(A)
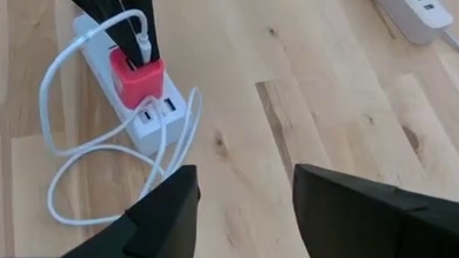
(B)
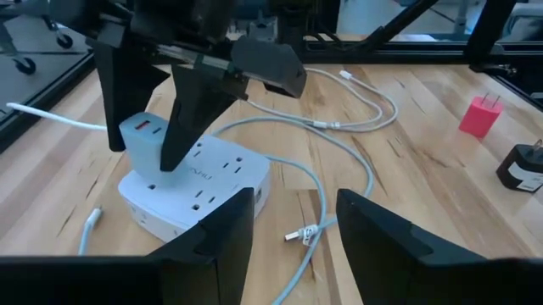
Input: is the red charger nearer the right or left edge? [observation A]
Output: left
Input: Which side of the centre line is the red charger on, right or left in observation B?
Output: right
